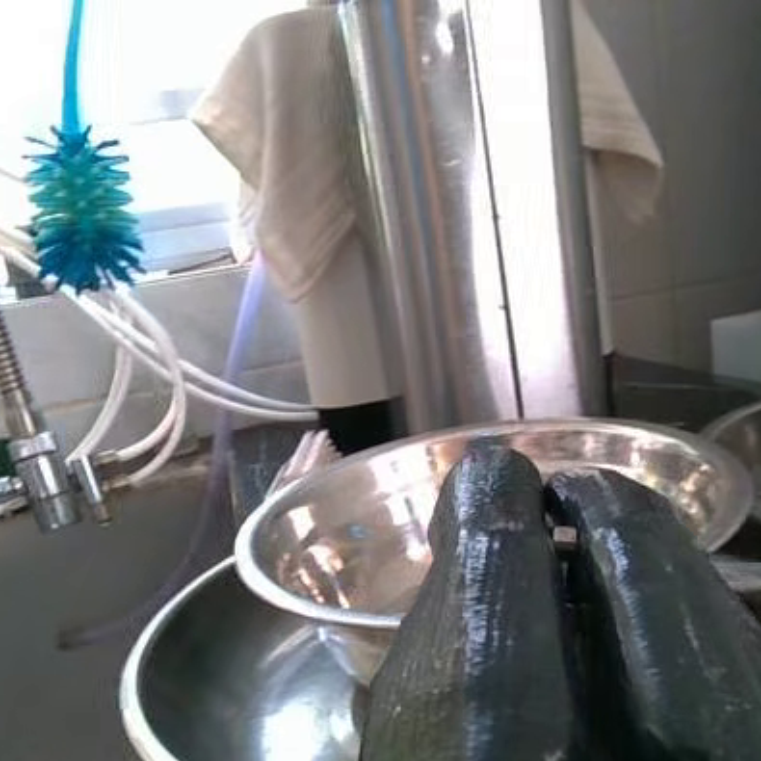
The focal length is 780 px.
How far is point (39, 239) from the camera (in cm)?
40.3
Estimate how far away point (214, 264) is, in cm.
61.4
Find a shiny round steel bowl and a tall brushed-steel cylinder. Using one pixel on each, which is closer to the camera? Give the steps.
Shiny round steel bowl: pixel (336, 550), depth: about 24.2 cm
Tall brushed-steel cylinder: pixel (463, 81), depth: about 34.7 cm
Comparison: 24.2 < 34.7
Closer to the camera: shiny round steel bowl
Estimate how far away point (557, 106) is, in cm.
35.8
